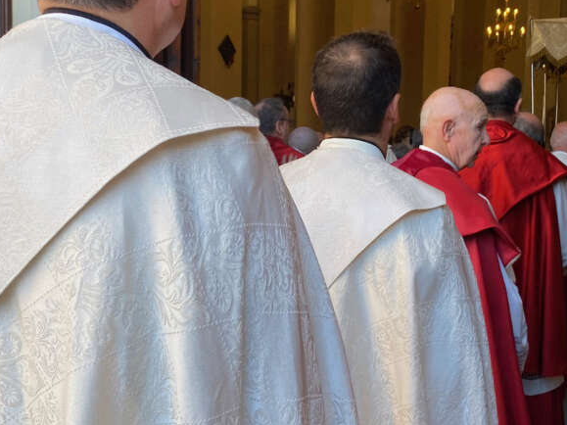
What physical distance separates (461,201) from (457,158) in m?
0.17

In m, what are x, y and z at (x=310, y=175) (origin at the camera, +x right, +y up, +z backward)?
(0.08, 0.11, -2.56)

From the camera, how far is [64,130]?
1289 millimetres

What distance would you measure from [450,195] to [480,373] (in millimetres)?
824

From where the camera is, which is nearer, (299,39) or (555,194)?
(555,194)

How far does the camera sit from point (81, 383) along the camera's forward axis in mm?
1266

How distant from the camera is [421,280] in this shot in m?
2.47

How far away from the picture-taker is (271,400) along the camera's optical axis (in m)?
1.41

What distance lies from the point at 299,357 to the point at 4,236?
50 cm

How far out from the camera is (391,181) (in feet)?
8.14

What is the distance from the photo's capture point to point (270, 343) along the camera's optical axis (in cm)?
141

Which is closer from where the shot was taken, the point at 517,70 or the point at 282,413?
the point at 282,413

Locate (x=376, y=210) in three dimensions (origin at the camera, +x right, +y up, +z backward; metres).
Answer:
(0.26, 0.01, -2.45)

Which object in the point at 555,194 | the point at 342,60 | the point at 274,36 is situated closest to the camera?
the point at 342,60

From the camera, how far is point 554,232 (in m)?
4.30

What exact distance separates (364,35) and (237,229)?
4.48 feet

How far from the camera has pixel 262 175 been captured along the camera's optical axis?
1415 mm

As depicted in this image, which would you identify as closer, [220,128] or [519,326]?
[220,128]

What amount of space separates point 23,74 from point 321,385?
71 centimetres

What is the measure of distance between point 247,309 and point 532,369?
3029mm

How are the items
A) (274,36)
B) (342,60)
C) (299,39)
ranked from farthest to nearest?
(274,36) → (299,39) → (342,60)

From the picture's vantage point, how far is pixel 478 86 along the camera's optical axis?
455 centimetres

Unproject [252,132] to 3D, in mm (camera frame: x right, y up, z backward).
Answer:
(-50, 129, -1414)
